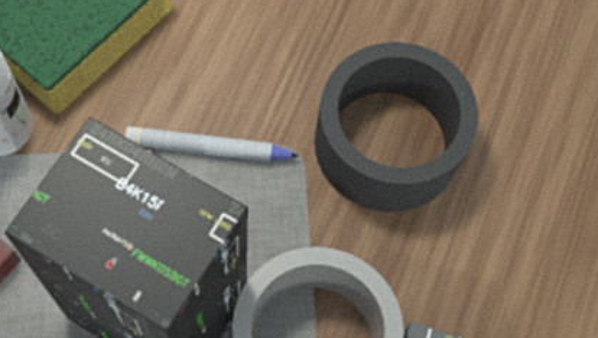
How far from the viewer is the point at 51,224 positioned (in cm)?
41.1

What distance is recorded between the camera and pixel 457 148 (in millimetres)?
568

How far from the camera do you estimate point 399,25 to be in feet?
2.153

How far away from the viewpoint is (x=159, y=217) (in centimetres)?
41.6

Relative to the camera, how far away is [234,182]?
60.1 centimetres

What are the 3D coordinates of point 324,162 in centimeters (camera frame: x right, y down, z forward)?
(1.6, -0.4, 59.3)

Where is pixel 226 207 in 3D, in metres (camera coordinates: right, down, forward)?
(-0.034, 0.018, 0.420)

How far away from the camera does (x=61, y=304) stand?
0.513 meters

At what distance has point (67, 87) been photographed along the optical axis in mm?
598

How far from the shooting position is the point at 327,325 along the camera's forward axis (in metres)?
0.567

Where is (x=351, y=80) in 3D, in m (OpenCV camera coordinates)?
(0.033, -0.056, 0.593)

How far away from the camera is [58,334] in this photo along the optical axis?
1.816ft
